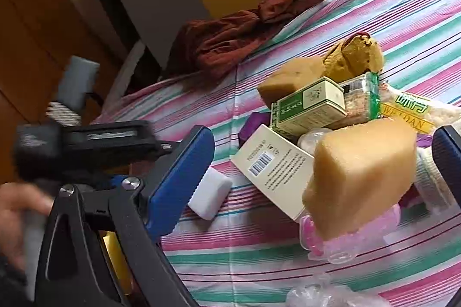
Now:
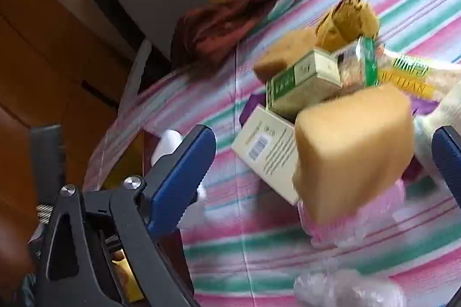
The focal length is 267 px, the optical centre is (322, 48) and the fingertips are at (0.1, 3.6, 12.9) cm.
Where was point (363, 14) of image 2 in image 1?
[372, 50]
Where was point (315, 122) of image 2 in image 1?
[338, 143]
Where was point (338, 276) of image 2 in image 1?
[331, 290]
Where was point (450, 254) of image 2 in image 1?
[437, 275]
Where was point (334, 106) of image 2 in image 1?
[353, 131]
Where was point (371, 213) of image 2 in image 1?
[369, 233]
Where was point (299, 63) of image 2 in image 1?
[308, 89]
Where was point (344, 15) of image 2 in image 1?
[354, 49]
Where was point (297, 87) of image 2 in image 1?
[305, 111]
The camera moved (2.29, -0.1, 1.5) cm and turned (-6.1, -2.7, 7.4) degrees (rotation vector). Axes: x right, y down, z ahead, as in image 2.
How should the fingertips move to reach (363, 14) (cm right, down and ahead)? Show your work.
In image 1: (372, 50)
Lens distortion: small
Corrected for the turn = (372, 50) rotated by (6.1, 2.7, -7.4) degrees = (383, 14)
Shift in x = 383 - 363 = 20 px
Pixels from centre = 383 - 322 = 61 px
Depth = (focal length * move right - pixels from centre * move ahead) / shift = (267 * 2.29 - 61 * 1.5) / 20 = (611.43 - 91.5) / 20 = 519.93 / 20 = 26.0 cm
Right of the camera = (x - centre x) * depth / focal length = (363 - 322) * 26.0 / 267 = 4.0 cm
Down from the camera = (y - centre y) * depth / focal length = (14 - 48) * 26.0 / 267 = -3.3 cm
Offset = (right, down, depth) - fingertips = (4.0, -3.3, 26.0) - (0.1, 3.6, 12.9) = (3.9, -6.9, 13.1) cm
Between the fingers? no
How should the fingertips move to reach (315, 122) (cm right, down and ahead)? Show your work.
In image 1: (338, 143)
Lens distortion: small
Corrected for the turn = (338, 143) rotated by (6.1, 2.7, -7.4) degrees = (360, 109)
Shift in x = 360 - 315 = 45 px
Pixels from centre = 360 - 322 = 38 px
Depth = (focal length * move right - pixels from centre * move ahead) / shift = (267 * 2.29 - 38 * 1.5) / 45 = (611.43 - 57) / 45 = 554.43 / 45 = 12.3 cm
Right of the camera = (x - centre x) * depth / focal length = (315 - 322) * 12.3 / 267 = -0.3 cm
Down from the camera = (y - centre y) * depth / focal length = (122 - 48) * 12.3 / 267 = 3.4 cm
Offset = (right, down, depth) - fingertips = (-0.3, 3.4, 12.3) - (0.1, 3.6, 12.9) = (-0.4, -0.2, -0.6) cm
Between the fingers? yes
